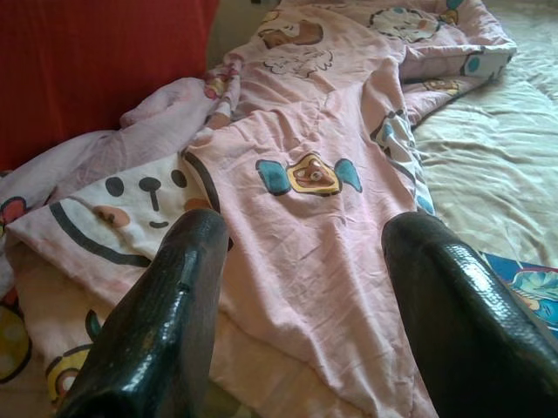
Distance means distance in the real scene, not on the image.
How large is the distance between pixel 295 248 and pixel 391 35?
0.82m

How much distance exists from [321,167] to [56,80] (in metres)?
0.33

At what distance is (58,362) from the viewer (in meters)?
0.28

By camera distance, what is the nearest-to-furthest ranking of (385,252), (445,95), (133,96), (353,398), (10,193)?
(385,252) < (353,398) < (10,193) < (133,96) < (445,95)

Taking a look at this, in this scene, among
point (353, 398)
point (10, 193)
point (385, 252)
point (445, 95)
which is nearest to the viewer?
point (385, 252)

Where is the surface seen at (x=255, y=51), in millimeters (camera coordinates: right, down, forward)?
(-64, -384, 837)

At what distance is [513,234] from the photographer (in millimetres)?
442

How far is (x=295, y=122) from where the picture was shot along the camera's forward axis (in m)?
0.49

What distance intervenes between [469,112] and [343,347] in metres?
0.57

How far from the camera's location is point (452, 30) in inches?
38.71

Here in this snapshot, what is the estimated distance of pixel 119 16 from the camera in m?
0.43

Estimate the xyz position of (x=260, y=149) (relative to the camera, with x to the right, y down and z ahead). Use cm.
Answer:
(-2.5, -7.4, 41.5)

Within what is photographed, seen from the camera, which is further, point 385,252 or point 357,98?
point 357,98

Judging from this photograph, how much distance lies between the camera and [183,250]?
0.246 feet

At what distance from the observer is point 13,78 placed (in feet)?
1.17

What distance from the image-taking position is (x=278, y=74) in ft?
2.43

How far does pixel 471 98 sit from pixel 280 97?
40.4cm

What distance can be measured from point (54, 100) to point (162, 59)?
8.07 inches

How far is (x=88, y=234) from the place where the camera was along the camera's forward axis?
1.011 ft

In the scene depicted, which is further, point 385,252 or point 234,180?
point 234,180

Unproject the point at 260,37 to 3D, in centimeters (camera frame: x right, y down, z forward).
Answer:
(-5.7, -46.2, 92.0)

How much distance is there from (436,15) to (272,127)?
2.949 ft
